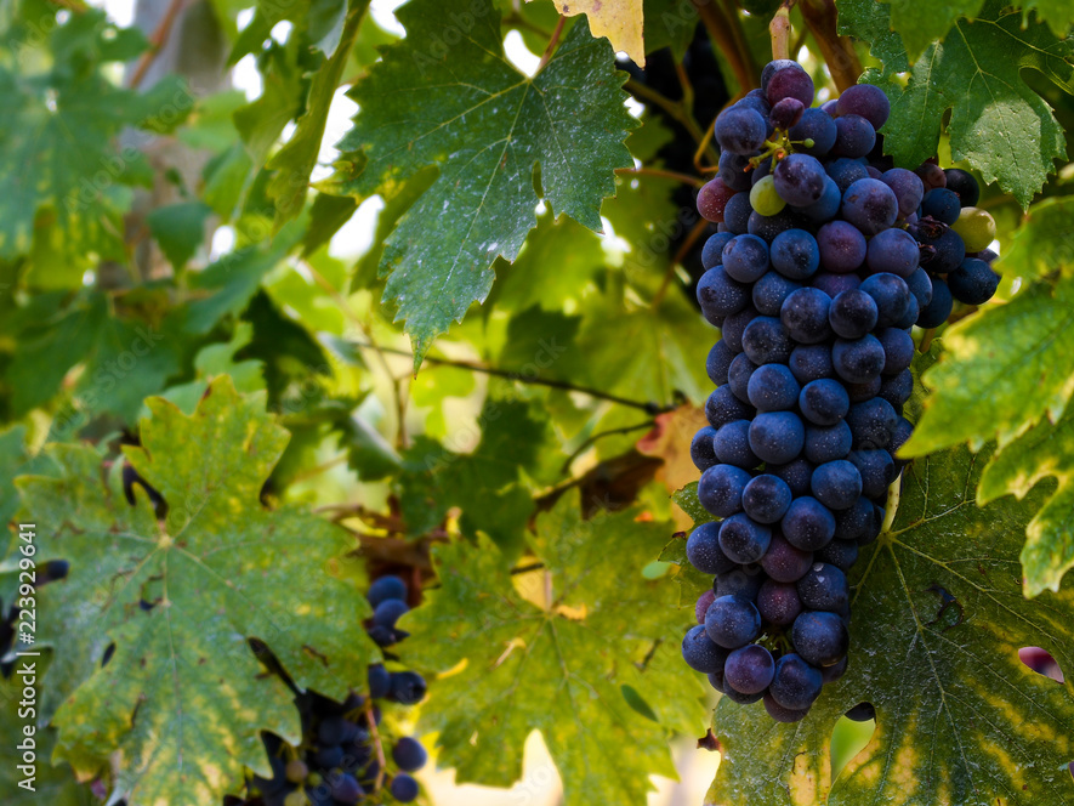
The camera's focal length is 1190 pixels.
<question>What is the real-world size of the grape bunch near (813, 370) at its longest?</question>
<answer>18.5 cm</answer>
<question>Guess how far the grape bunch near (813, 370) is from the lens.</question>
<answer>34.7 cm</answer>
